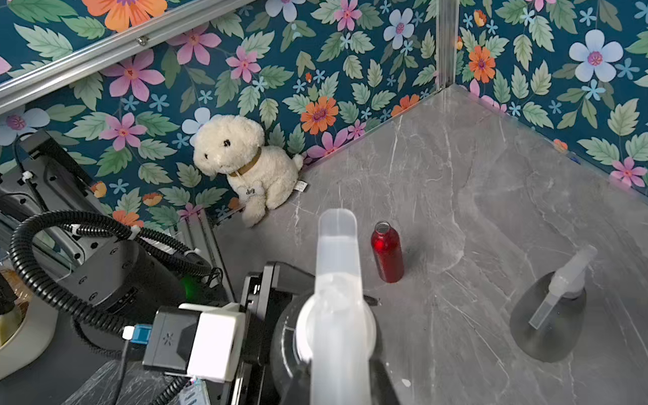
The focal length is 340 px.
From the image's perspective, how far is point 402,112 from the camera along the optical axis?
90.1 centimetres

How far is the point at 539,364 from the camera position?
48.3 cm

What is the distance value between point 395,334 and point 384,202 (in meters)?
0.258

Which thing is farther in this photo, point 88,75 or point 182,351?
point 88,75

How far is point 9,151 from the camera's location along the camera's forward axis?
1.931ft

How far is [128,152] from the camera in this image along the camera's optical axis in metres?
0.678

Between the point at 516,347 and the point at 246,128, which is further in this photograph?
the point at 246,128

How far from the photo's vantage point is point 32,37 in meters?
0.509

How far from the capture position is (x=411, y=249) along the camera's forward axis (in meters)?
0.637

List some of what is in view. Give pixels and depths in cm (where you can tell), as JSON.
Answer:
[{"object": "whitish spray nozzle", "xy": [337, 313]}, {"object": "small red bottle", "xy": [388, 250], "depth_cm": 54.2}, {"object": "cream plush dog", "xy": [244, 161], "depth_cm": 70.1}]

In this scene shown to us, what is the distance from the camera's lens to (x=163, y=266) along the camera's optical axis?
29.2 cm

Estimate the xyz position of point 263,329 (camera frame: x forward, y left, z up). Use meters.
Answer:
(0.261, 0.045, -0.089)

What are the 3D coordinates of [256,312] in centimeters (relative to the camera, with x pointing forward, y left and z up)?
(26.8, 5.1, -8.0)

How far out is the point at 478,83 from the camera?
0.832m

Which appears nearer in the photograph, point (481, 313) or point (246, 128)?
point (481, 313)

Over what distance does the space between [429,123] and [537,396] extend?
56.7cm

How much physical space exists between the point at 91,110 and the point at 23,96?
94mm

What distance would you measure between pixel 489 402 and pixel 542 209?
1.114 feet
